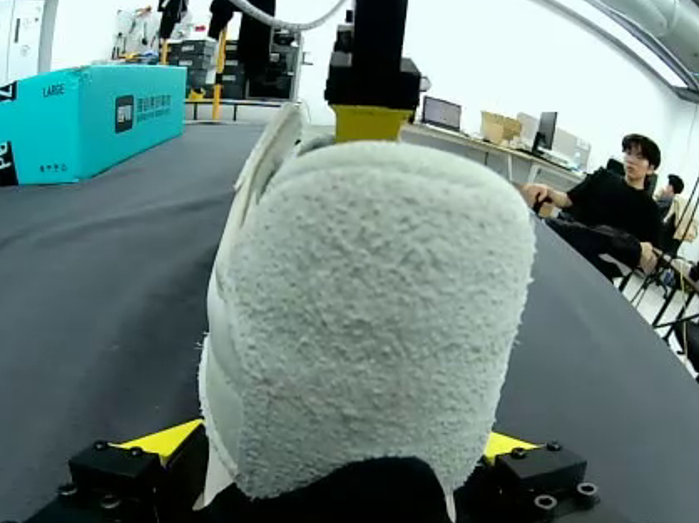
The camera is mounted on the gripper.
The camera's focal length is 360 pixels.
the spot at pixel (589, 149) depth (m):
3.18
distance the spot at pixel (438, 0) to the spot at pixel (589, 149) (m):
2.26
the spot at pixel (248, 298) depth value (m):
0.06
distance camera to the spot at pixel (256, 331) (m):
0.06
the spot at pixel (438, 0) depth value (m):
2.49
